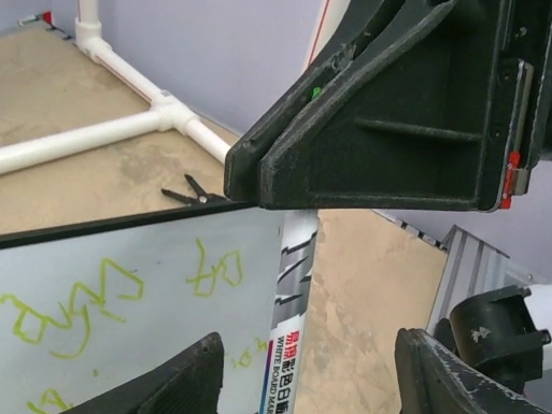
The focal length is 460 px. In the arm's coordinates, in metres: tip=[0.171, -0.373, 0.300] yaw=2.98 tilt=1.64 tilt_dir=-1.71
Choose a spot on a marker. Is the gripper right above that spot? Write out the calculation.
Marker: at (302, 222)
Spot straight below the gripper: below the image
Error right in the image: about -0.016 m
Error up in the image: about 0.011 m
Image right, in the arm's axes = (cos(yaw), sin(yaw)) = (cos(2.98), sin(2.98)) = (-0.987, 0.161)
Image up, in the arm's axes = (-sin(yaw), cos(yaw)) = (-0.161, -0.987)
Move = error right * image right + error up * image up = -0.016 * (-0.987, 0.161) + 0.011 * (-0.161, -0.987) = (0.014, -0.013) m
Goal = tip + move = (0.171, -0.373) + (0.014, -0.013) = (0.185, -0.386) m
Distance to move = sqrt(0.014^2 + (-0.013)^2) = 0.019 m
Lined up (within 0.02 m)? 0.019 < 0.02, so yes
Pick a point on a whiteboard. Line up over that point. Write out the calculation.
Whiteboard: at (32, 316)
Spot straight below the gripper: below the image
Error right in the image: about -0.121 m
Error up in the image: about 0.058 m
Image right, in the arm's axes = (cos(yaw), sin(yaw)) = (cos(2.98), sin(2.98)) = (-0.987, 0.161)
Image up, in the arm's axes = (-sin(yaw), cos(yaw)) = (-0.161, -0.987)
Move = error right * image right + error up * image up = -0.121 * (-0.987, 0.161) + 0.058 * (-0.161, -0.987) = (0.110, -0.077) m
Goal = tip + move = (0.171, -0.373) + (0.110, -0.077) = (0.281, -0.450) m
Distance to move = sqrt(0.110^2 + (-0.077)^2) = 0.134 m
Lined up before moving (within 0.02 m)? 0.134 >= 0.02, so no
